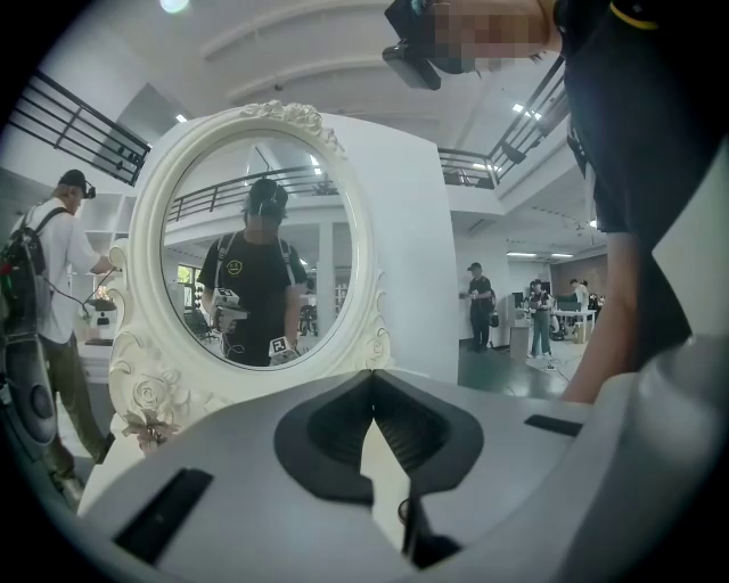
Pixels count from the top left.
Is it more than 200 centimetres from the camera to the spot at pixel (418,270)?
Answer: no
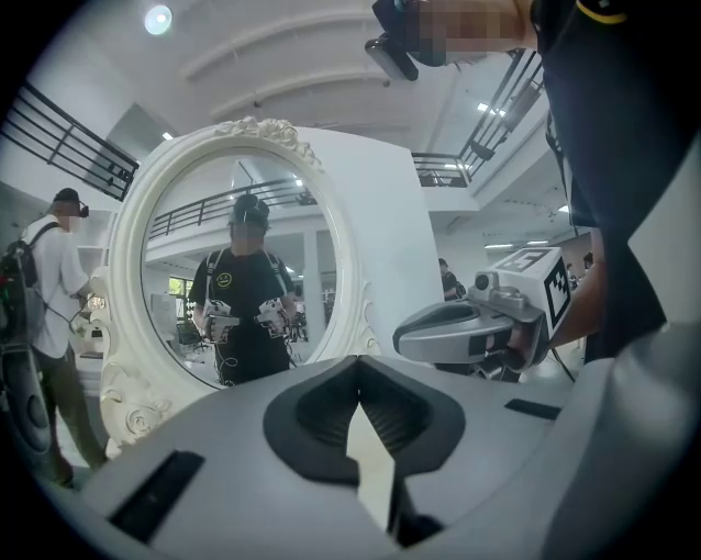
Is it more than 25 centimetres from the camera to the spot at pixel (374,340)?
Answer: yes
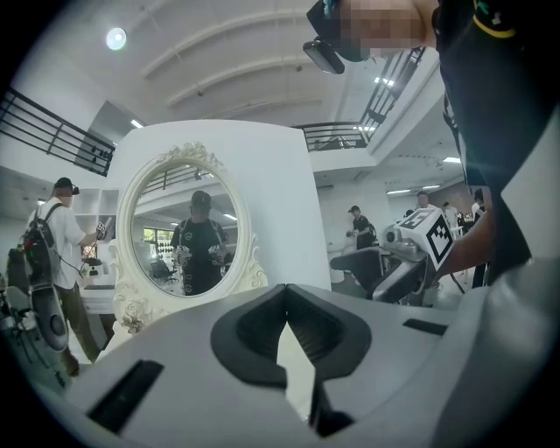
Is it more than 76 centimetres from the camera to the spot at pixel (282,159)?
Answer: yes
